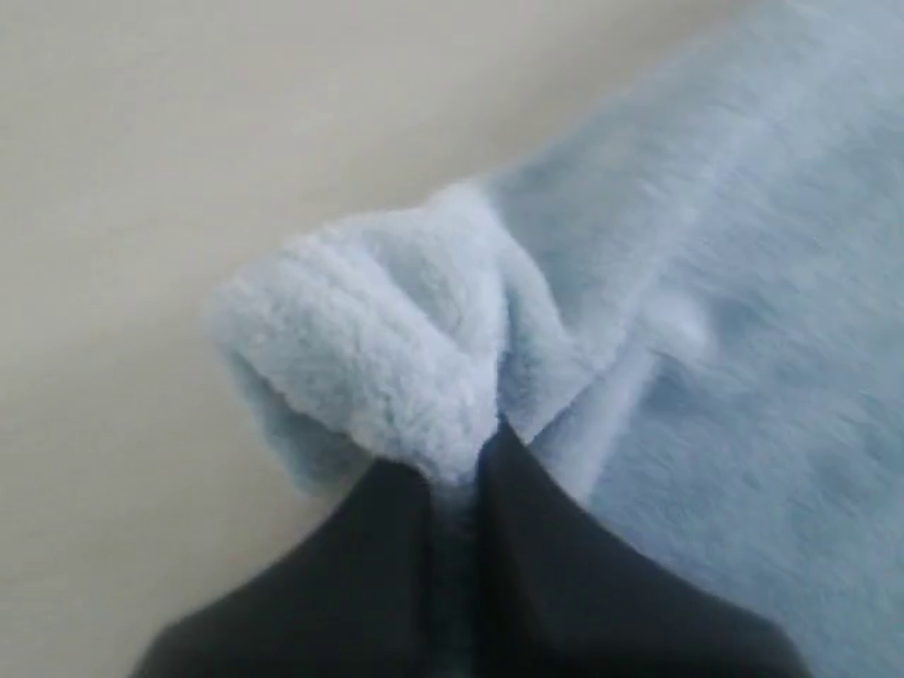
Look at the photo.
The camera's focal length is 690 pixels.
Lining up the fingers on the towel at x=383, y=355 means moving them 1.2cm left and 2.5cm up.
